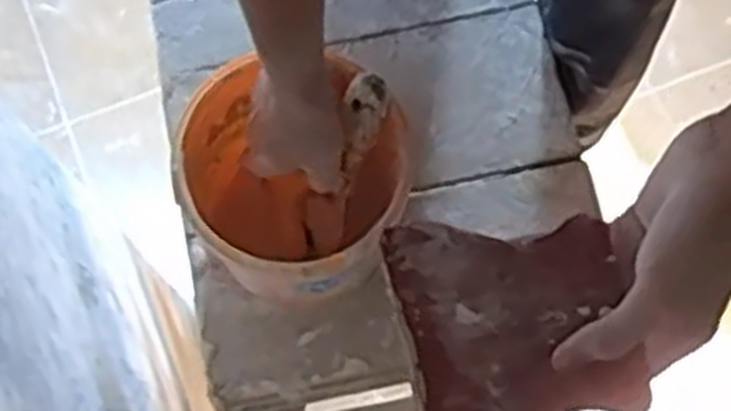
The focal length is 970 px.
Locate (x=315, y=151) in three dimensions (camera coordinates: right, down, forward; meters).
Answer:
(-0.034, -0.037, 0.655)

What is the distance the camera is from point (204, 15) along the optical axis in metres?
0.88

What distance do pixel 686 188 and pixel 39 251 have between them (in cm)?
62.3

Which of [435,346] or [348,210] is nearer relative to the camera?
[435,346]

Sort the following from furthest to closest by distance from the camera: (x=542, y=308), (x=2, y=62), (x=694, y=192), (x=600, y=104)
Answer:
(x=2, y=62) > (x=600, y=104) > (x=542, y=308) > (x=694, y=192)

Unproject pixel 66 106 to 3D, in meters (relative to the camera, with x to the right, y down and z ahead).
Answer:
(-0.616, -0.203, 1.981)

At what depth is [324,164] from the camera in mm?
664

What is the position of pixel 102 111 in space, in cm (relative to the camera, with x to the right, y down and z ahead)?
(-55.3, -19.9, 202.5)

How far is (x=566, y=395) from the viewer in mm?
434

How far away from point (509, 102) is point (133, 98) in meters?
1.38

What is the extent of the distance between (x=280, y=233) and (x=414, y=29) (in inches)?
9.03

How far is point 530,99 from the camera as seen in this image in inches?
34.10

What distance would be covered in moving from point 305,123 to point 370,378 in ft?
0.83

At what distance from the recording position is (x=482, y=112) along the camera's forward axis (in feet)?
2.83

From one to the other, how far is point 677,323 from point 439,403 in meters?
0.11

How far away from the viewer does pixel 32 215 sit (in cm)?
87.9

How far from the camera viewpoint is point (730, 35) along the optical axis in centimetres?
214.9

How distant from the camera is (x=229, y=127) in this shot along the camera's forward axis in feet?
2.48

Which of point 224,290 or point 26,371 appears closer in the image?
point 26,371

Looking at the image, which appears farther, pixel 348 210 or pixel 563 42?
pixel 563 42

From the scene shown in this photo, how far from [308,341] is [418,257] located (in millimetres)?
353

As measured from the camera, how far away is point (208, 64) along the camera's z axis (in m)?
0.88

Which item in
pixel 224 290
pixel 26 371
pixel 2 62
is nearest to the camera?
pixel 26 371
